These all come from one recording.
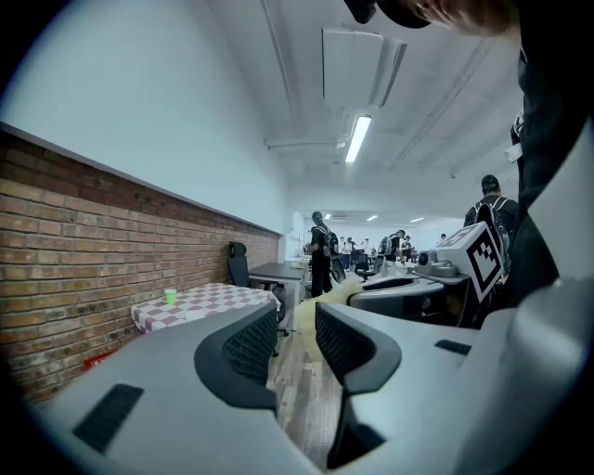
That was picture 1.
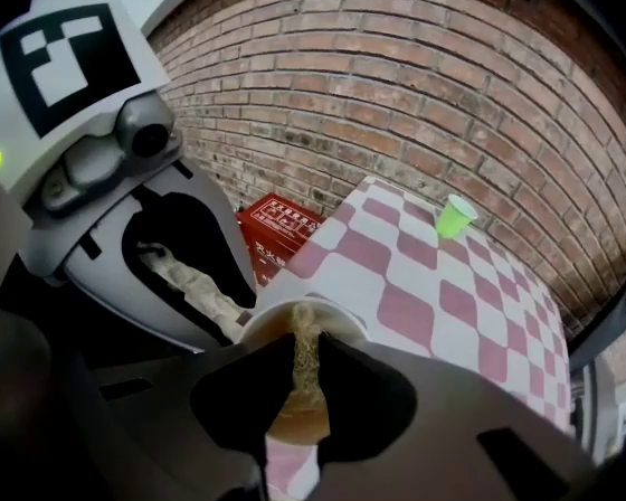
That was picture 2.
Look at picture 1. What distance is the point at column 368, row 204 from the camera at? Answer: Approx. 12 feet
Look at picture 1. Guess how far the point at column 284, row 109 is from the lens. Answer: Approx. 6 feet
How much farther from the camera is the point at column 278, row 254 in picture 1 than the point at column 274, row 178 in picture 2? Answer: 10 feet
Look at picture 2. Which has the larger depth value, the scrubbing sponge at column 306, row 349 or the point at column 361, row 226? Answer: The point at column 361, row 226
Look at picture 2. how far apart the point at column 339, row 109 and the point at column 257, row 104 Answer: Approx. 1 foot
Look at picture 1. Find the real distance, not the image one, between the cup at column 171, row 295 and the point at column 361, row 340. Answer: Approx. 3 feet
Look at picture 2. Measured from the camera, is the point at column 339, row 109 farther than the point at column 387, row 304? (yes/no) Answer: Yes
